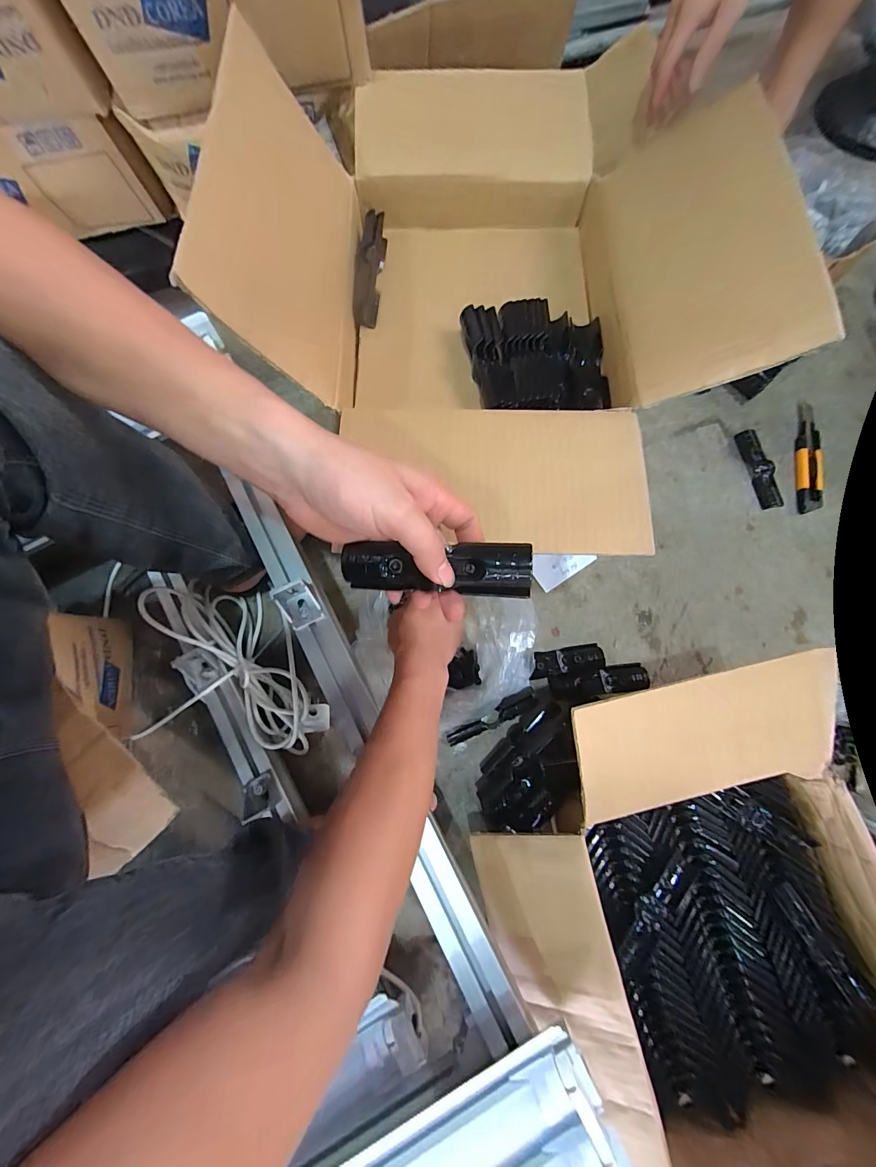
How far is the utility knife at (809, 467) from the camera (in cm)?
62.7
